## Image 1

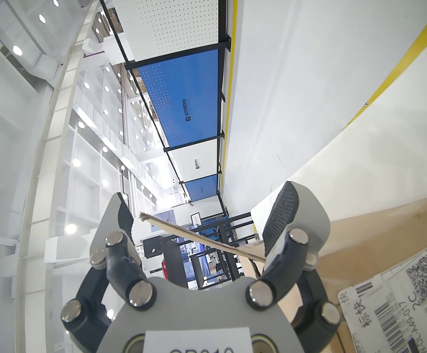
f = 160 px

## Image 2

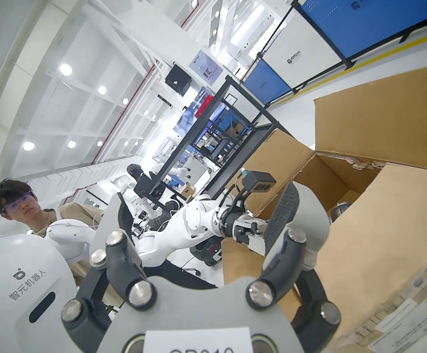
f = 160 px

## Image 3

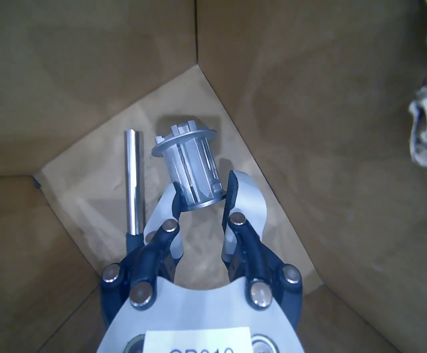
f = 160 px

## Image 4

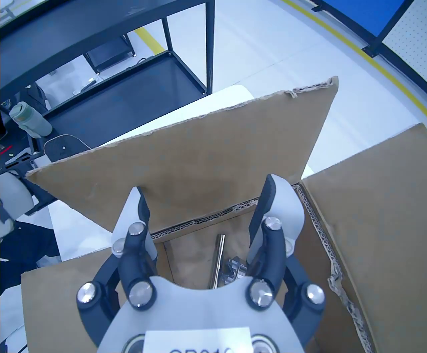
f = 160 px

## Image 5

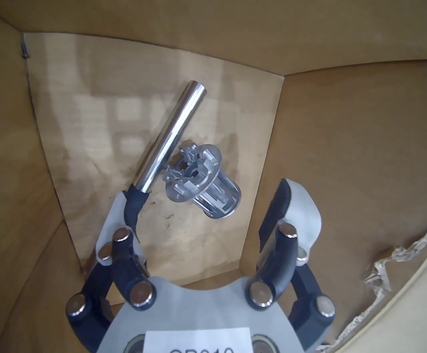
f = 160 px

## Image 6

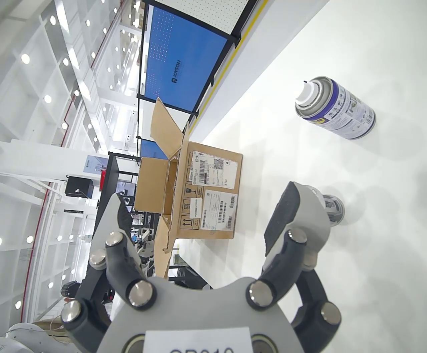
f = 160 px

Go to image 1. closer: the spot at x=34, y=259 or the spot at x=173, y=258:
spot at x=173, y=258
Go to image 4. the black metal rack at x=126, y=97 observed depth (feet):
2.2
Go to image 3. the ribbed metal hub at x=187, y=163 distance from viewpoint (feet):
0.4
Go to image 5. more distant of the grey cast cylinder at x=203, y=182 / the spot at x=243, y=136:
spot at x=243, y=136
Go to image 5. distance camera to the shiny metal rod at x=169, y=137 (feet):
0.5
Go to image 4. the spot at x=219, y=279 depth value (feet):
1.0
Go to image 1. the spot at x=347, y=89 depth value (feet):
2.3
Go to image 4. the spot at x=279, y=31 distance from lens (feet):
4.4
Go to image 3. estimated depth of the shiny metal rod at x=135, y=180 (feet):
0.5
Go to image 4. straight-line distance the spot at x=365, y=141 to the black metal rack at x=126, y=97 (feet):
4.9
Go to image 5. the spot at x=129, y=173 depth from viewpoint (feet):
0.5
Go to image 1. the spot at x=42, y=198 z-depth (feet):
9.4
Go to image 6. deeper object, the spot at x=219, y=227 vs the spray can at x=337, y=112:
spot at x=219, y=227
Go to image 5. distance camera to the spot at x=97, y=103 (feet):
0.4
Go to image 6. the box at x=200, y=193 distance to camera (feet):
1.3
